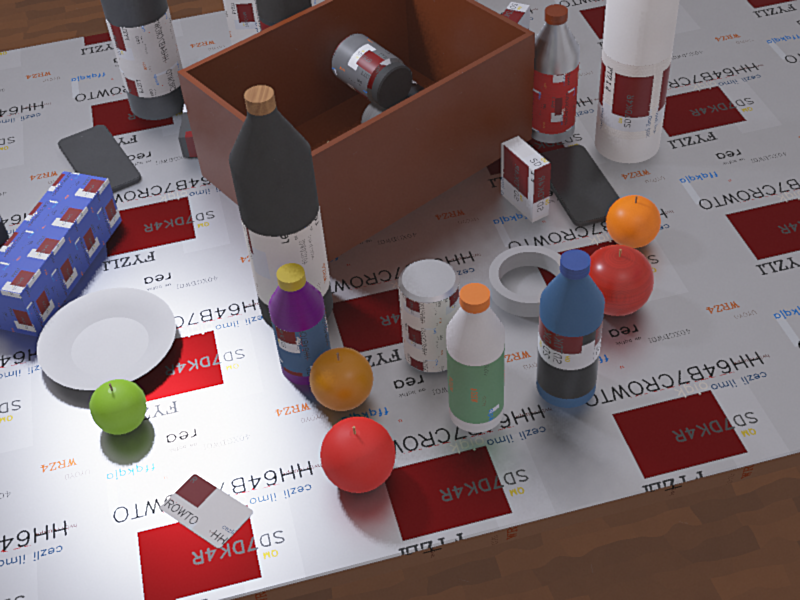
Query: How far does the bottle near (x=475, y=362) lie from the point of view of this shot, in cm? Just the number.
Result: 112
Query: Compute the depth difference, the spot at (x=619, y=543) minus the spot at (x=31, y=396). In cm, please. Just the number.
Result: 63
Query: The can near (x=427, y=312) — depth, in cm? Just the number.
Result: 119
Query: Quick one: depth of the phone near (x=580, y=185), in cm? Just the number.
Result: 146
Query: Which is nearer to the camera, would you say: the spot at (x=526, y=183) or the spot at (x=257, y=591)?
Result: spot at (x=257, y=591)
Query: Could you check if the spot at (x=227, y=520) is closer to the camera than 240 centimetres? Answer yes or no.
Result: yes
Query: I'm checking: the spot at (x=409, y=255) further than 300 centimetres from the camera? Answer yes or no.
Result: no
